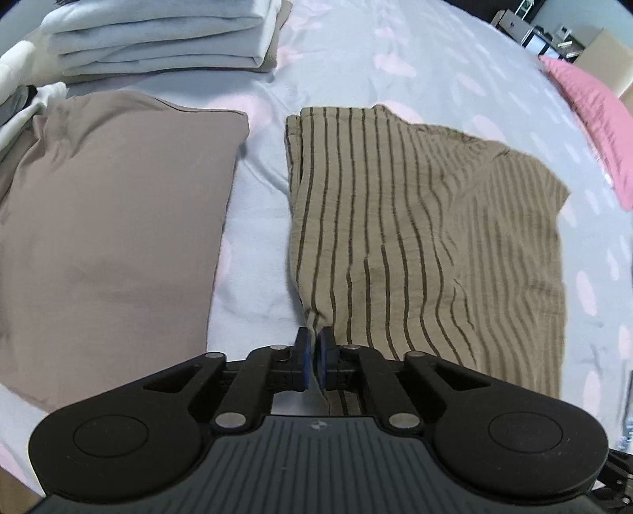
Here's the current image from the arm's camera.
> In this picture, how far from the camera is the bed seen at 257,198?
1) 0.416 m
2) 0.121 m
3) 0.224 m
3) 0.224 m
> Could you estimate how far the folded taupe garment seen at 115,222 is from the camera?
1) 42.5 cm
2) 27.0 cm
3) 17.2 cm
3) 17.2 cm
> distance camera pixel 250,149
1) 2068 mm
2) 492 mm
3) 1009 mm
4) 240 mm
4) 240 mm
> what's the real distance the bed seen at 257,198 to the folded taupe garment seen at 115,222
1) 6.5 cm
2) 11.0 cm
2) 11.0 cm
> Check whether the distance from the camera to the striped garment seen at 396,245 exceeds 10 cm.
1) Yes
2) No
1) Yes
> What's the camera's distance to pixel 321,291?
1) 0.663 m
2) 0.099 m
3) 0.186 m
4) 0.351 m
3) 0.186 m
